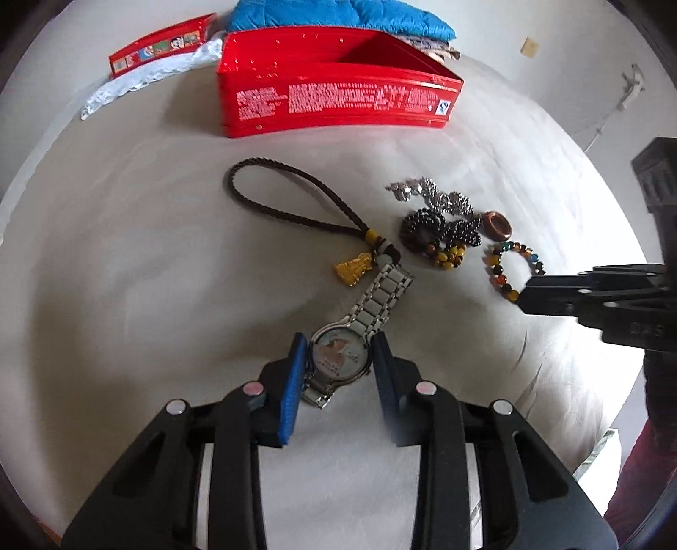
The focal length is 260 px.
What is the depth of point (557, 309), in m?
0.117
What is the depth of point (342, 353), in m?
0.121
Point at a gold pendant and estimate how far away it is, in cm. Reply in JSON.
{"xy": [351, 272], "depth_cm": 15.3}
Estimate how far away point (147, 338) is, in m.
0.124
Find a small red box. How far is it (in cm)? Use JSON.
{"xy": [280, 77], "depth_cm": 16.1}
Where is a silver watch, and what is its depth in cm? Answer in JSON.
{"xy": [339, 354], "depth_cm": 12.1}
